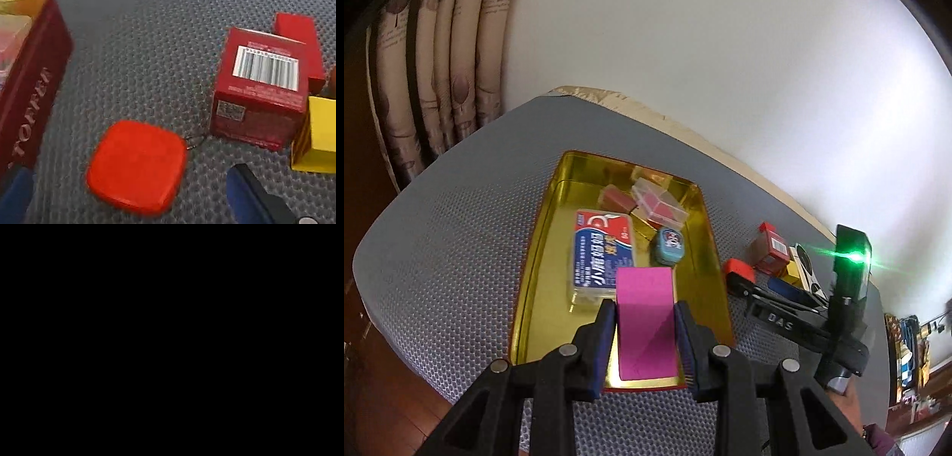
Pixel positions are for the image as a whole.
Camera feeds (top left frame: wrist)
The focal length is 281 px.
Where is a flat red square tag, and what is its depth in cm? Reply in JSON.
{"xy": [137, 173], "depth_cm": 12.3}
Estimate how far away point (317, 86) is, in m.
0.136
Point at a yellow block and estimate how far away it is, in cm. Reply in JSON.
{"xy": [329, 135], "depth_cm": 10.4}
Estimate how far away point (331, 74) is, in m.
0.142
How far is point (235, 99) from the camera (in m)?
0.115
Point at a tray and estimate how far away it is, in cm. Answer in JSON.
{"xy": [36, 100], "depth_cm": 15.9}
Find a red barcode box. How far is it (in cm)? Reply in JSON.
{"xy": [260, 86], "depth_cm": 11.2}
